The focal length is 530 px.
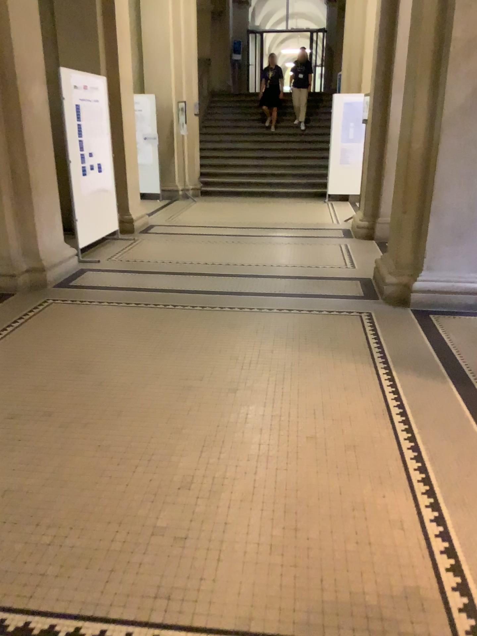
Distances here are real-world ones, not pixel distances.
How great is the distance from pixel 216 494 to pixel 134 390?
1022 mm

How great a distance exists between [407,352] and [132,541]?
2.22m

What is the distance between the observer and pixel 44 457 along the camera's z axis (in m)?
2.38

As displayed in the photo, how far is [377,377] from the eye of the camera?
10.3 ft

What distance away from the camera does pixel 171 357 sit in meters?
3.39

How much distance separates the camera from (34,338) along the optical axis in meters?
3.74

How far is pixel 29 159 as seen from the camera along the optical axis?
4.75 metres

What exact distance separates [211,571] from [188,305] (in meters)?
2.78

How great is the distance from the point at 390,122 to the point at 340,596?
404 centimetres

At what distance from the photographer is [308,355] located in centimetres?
344

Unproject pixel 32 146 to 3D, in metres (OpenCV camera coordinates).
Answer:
(-1.87, -1.50, 4.79)

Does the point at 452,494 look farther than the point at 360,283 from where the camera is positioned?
No

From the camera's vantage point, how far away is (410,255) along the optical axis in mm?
4375

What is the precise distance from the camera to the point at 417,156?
164 inches

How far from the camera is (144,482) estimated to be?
2213 mm

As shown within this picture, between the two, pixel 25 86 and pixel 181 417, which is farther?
pixel 25 86

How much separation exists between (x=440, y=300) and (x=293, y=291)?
1223 millimetres

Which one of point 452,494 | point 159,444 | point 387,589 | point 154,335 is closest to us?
point 387,589

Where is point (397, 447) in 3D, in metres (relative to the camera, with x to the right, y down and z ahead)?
(0.75, 0.63, 2.45)

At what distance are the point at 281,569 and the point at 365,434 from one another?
3.11 feet

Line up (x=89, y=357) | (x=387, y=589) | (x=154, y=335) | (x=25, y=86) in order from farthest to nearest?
(x=25, y=86) → (x=154, y=335) → (x=89, y=357) → (x=387, y=589)

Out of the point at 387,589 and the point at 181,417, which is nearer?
the point at 387,589

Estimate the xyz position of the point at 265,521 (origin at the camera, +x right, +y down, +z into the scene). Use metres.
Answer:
(0.11, 0.80, 1.99)
